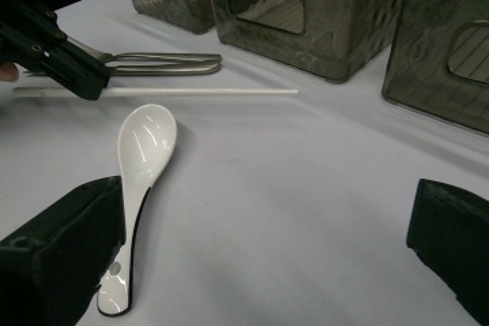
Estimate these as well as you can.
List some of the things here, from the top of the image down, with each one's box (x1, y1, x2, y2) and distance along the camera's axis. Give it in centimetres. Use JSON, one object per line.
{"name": "gray transparent plastic container", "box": [212, 0, 402, 83], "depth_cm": 20.9}
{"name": "metal fork", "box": [26, 37, 222, 76], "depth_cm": 30.1}
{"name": "white spoon", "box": [98, 104, 177, 316], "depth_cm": 20.3}

